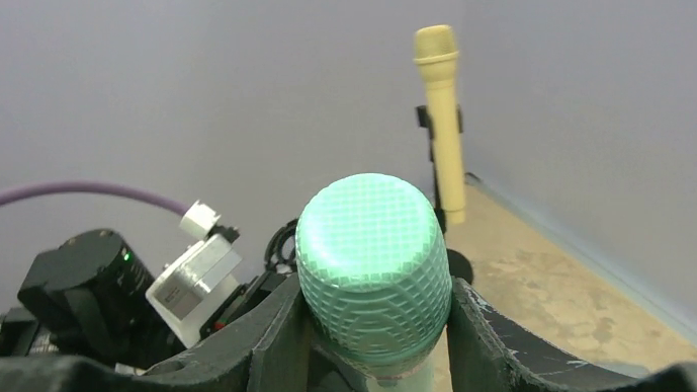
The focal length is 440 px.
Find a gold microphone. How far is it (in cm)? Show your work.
Pixel: (435, 59)
Edges: (434, 26), (443, 208)
Size in the image = sqrt((443 - 434)^2 + (208 - 26)^2) = 182 px
Actual size: about 21.1 cm
Distance = focal length * actual size / size in the image = 440 * 21.1 / 182 = 51.0 cm
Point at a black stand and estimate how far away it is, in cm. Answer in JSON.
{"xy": [458, 262], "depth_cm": 75.2}
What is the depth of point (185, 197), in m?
0.68
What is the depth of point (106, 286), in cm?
28.0
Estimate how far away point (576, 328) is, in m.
0.65
